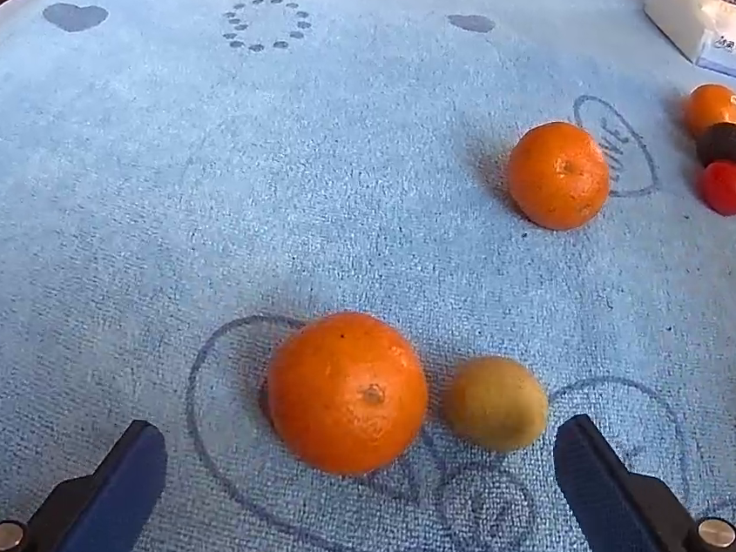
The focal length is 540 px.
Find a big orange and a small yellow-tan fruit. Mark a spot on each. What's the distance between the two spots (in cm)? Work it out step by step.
Big orange: at (347, 387), depth: about 11.6 cm
Small yellow-tan fruit: at (493, 402), depth: about 12.6 cm
Offset across the image: about 3.6 cm
Depth offset = 12.6 - 11.6 = 1.0 cm
Total distance = sqrt(offset across the image^2 + depth offset^2) = sqrt(3.6^2 + 1.0^2) = 3.7 cm
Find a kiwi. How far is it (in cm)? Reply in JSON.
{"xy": [720, 143], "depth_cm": 21.2}
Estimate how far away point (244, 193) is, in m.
0.187
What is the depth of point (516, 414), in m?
0.126
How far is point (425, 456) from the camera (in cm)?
13.6
